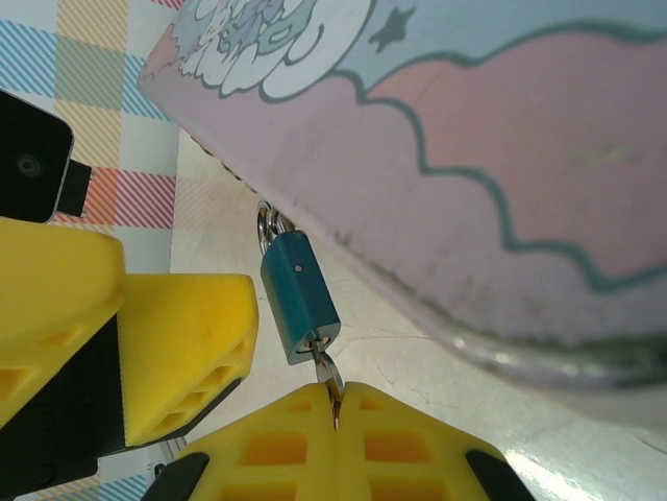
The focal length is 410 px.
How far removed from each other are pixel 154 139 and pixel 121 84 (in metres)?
0.092

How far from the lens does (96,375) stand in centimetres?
13.6

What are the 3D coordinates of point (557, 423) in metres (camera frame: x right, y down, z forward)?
(0.076, 0.057, 0.135)

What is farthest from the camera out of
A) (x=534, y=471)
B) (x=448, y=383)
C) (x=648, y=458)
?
(x=448, y=383)

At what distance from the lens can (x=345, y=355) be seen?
23.7cm

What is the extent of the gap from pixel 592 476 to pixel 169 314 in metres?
0.140

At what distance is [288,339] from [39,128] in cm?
12.5

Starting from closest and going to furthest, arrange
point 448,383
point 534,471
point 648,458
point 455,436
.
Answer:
point 455,436
point 648,458
point 534,471
point 448,383

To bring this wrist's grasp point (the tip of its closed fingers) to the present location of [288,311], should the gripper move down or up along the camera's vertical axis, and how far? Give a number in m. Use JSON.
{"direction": "up", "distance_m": 0.020}

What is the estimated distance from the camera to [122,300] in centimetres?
7.7

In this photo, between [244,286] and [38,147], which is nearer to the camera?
[244,286]

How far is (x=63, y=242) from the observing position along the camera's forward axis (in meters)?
0.074

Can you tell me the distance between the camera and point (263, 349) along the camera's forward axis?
0.332 m

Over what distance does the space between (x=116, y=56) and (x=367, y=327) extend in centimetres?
62.3

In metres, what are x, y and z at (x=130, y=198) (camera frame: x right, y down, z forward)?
(-0.316, -0.085, 0.652)

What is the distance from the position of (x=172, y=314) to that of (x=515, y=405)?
0.405 ft

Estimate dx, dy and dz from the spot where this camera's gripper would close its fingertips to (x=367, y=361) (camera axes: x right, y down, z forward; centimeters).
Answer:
(1.9, 2.4, 12.7)

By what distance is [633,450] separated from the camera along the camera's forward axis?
0.117 m

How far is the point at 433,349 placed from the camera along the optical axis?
0.596ft

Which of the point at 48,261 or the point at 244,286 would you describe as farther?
the point at 244,286

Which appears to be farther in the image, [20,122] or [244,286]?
[20,122]

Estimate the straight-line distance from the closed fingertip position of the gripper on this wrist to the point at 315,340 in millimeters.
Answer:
16

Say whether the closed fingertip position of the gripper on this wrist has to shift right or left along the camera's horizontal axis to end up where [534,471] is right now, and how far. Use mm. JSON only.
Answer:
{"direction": "right", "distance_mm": 70}

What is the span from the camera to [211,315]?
0.121 meters

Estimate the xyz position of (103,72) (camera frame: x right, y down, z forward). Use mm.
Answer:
(-338, -270, 610)

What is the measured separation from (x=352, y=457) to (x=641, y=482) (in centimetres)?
10.5

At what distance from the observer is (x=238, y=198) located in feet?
1.287
